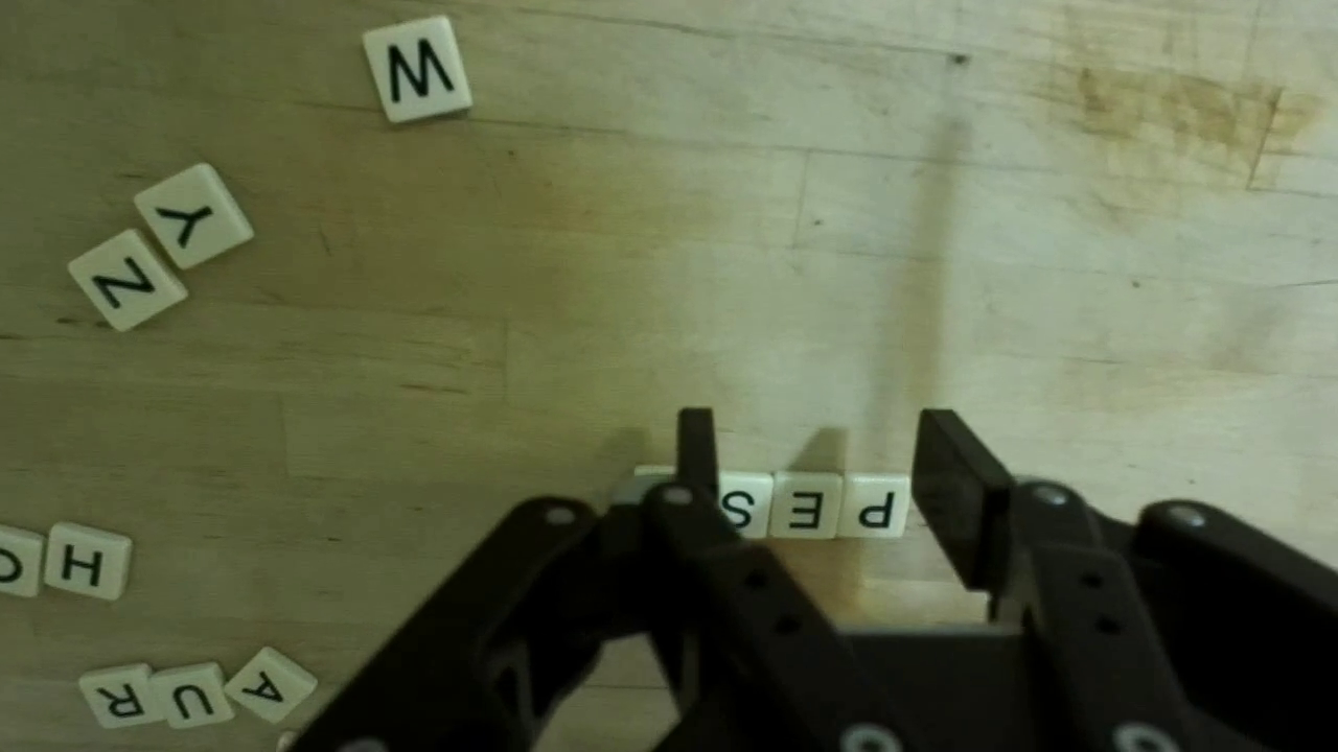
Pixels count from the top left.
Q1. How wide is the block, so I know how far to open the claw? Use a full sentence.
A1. The block is approximately 0.7 inches in width.

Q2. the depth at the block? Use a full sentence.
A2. The block lies at roughly 8.6 inches from the camera.

